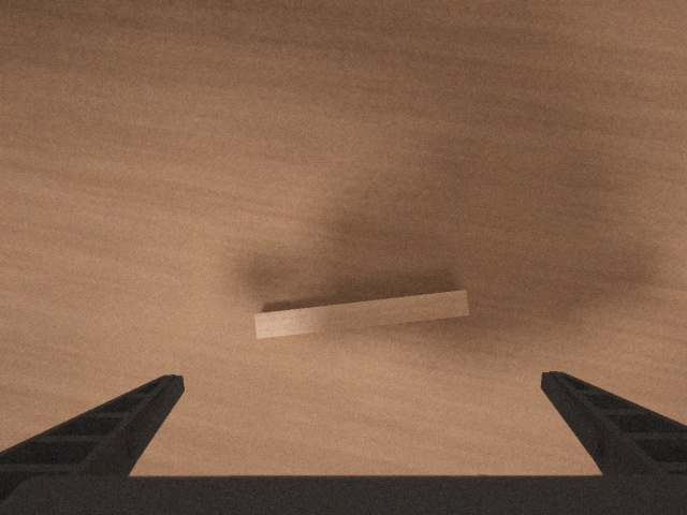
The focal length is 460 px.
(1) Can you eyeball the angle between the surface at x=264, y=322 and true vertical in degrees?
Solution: around 90 degrees
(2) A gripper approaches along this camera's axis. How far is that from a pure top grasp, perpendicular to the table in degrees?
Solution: around 7 degrees
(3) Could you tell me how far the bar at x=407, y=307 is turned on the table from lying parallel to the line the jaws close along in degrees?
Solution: around 6 degrees
